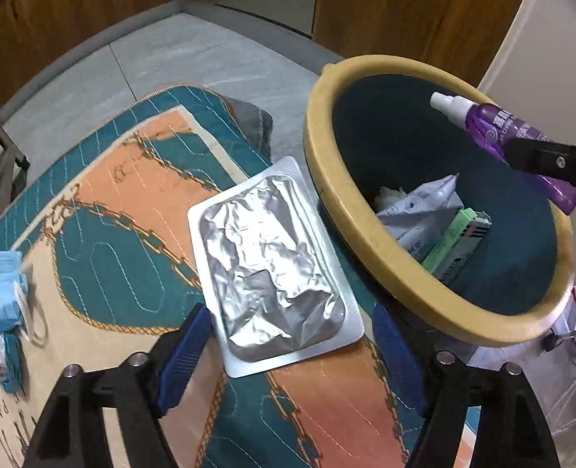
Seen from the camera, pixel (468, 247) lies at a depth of 242 mm.
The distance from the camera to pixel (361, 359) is 108 mm.
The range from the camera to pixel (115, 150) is 155 mm.
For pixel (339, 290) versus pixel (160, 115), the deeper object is pixel (160, 115).
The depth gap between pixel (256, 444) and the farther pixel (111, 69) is 562 mm.
